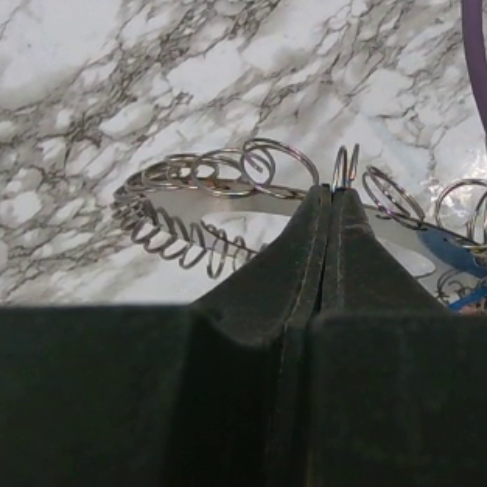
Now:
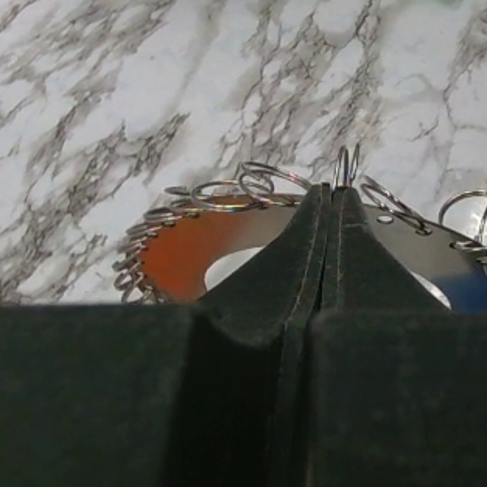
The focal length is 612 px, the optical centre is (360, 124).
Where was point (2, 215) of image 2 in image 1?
[93, 46]
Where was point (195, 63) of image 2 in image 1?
out of view
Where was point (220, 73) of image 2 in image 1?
out of view
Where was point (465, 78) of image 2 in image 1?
out of view
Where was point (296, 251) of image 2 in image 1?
on the gripper
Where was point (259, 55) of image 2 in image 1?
out of view
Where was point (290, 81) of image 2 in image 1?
out of view
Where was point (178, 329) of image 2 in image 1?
on the gripper
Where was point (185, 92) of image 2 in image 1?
out of view
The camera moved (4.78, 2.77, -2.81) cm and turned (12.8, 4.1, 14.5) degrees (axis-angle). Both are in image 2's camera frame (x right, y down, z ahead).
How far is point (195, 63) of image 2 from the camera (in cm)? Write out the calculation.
Match in image 1: out of view, so can't triangulate
Depth ≈ 55.7 cm
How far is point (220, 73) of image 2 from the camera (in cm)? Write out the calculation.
Match in image 1: out of view, so can't triangulate
Depth ≈ 54.7 cm
